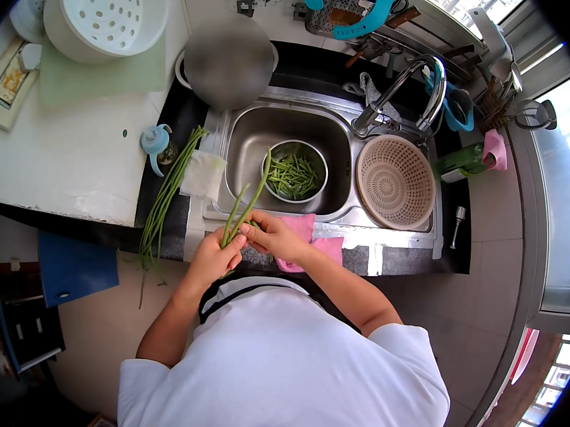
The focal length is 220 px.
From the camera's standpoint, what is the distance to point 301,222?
542 mm

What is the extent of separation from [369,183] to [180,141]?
604 millimetres

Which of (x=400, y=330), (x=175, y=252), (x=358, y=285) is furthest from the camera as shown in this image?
(x=175, y=252)

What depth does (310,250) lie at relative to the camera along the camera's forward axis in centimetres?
36.2

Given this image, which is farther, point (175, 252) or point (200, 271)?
point (175, 252)

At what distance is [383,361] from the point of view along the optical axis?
18.9 cm

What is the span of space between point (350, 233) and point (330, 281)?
0.236 metres

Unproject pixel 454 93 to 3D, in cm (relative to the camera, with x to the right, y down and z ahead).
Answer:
(49.4, -34.5, 41.5)

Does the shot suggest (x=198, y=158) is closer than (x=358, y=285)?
No

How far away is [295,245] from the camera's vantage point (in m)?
0.352

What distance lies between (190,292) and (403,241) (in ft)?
1.892

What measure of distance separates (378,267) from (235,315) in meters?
0.438

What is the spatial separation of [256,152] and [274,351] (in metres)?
0.659

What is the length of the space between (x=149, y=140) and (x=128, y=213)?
17.1 centimetres

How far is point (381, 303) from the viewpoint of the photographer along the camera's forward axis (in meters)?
0.333

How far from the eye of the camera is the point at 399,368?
176mm

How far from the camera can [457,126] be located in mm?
434

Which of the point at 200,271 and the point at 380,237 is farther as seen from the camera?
the point at 380,237

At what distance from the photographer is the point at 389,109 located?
630mm

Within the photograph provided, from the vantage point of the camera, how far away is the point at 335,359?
19.6 cm

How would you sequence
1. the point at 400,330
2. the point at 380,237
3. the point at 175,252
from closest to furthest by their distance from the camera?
the point at 400,330, the point at 175,252, the point at 380,237

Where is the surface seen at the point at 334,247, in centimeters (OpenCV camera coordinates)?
(12.7, 8.5, 54.6)

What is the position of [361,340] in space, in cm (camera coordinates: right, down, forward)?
(9.5, 15.5, 22.5)
